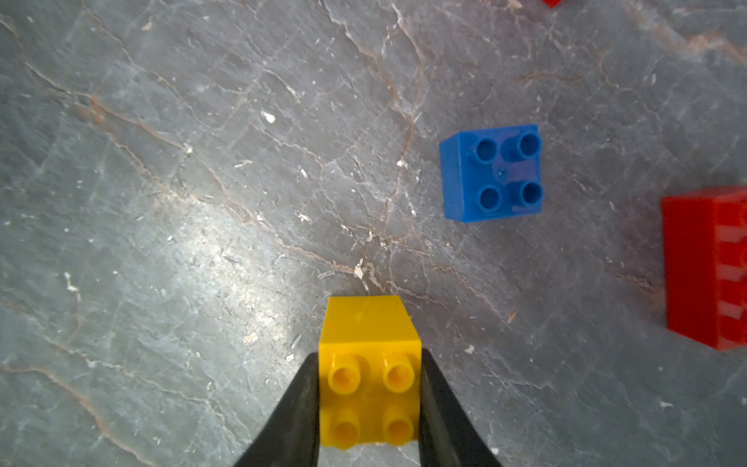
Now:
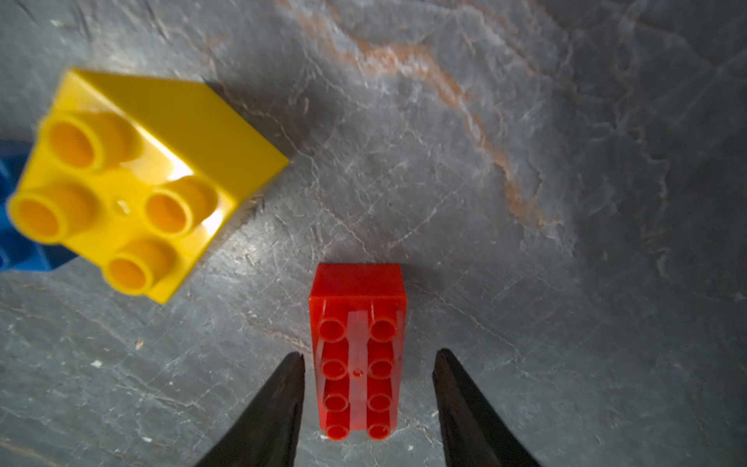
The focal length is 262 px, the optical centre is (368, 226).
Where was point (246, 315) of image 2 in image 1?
[604, 262]
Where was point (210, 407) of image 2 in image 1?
[562, 385]
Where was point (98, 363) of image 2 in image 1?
[471, 348]
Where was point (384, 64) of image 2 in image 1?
[698, 45]
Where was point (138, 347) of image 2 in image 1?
[510, 319]
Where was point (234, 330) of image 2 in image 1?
[593, 280]
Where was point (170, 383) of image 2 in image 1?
[531, 360]
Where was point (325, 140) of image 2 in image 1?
[665, 99]
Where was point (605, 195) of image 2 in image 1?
out of view
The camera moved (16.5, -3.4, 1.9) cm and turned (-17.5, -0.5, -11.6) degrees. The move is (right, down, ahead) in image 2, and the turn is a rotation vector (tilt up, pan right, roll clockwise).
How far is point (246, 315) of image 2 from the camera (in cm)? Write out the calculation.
Same point in image 1: (604, 262)
Lens distortion: small
Without the rotation = (604, 262) rotated by (17.5, 0.5, 11.6) degrees = (599, 229)
Disparity in x = 599 - 246 = 353 px
Pixels from centre = 599 - 368 = 231 px
Depth = (focal length * move right - pixels from centre * move ahead) / disparity = (262 * 16.5 - 231 * 1.9) / 353 = (4323 - 438.9) / 353 = 3884.1 / 353 = 11.0 cm
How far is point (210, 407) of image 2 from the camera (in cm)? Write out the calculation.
Same point in image 1: (562, 385)
Lens distortion: small, but non-square pixels can throw off triangulation
Estimated depth ≈ 13.1 cm
